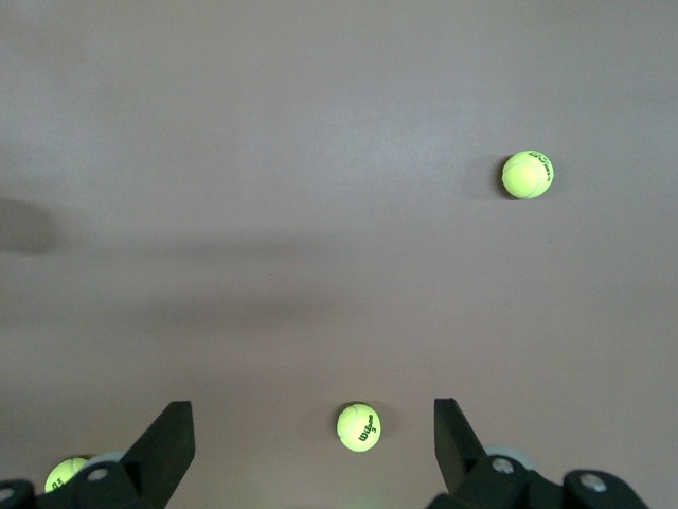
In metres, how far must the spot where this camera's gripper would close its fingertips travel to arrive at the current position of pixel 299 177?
0.479

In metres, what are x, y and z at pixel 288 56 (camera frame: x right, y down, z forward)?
(-0.075, -0.282, 0.577)

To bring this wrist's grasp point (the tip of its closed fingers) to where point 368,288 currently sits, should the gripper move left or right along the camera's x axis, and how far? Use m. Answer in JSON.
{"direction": "right", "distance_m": 0.052}

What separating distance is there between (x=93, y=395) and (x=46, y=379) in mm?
78

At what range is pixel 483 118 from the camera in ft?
1.961

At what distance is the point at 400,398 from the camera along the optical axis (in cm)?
67.1

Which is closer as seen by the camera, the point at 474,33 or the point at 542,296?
the point at 474,33

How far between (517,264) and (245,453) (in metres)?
0.540

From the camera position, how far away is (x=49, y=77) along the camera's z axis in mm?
573

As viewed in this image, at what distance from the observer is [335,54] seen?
0.578 meters

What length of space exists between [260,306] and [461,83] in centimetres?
44.8

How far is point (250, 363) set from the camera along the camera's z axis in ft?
2.149

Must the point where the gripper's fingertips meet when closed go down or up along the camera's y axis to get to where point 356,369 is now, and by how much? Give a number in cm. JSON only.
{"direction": "down", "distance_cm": 12.3}

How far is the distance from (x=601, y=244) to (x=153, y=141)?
69.6 centimetres

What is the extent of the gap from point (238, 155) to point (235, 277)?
0.600 feet

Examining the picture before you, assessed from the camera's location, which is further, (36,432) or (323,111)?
(36,432)

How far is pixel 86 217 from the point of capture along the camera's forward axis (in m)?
0.608

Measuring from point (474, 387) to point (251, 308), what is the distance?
38.4cm

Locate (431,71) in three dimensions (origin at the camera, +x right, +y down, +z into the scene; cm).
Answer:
(12.9, -26.4, 58.5)

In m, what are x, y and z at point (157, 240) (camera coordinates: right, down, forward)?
(-0.278, -0.024, 0.617)

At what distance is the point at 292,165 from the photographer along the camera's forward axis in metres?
0.603

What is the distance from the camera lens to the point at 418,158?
606mm

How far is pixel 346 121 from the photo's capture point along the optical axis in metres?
0.594

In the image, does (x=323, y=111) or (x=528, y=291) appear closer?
(x=323, y=111)

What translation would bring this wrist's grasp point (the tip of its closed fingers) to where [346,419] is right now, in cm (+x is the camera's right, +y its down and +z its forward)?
(1.9, 19.2, 46.8)
